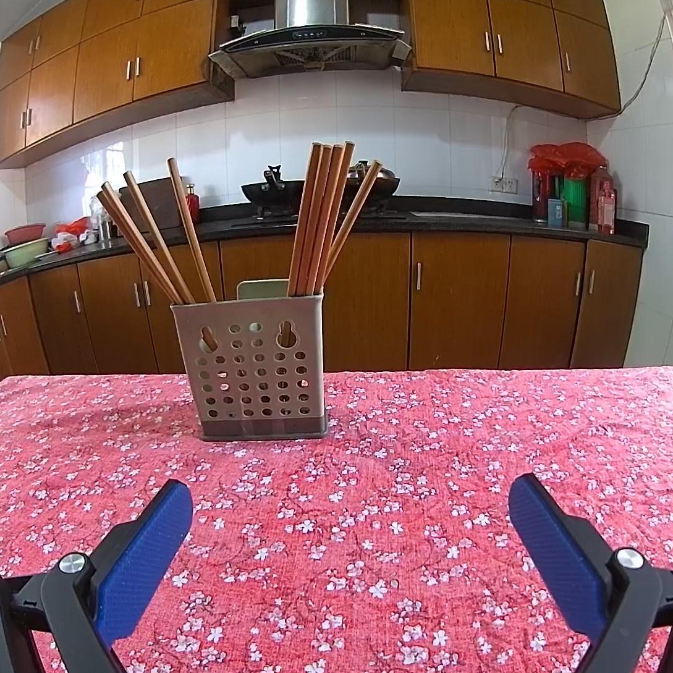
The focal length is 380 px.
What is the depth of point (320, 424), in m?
0.371
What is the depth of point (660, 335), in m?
1.320
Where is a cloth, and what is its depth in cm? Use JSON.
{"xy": [353, 606], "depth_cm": 20.2}
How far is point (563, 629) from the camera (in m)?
0.167
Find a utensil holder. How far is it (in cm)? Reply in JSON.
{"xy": [258, 389], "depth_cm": 34.6}
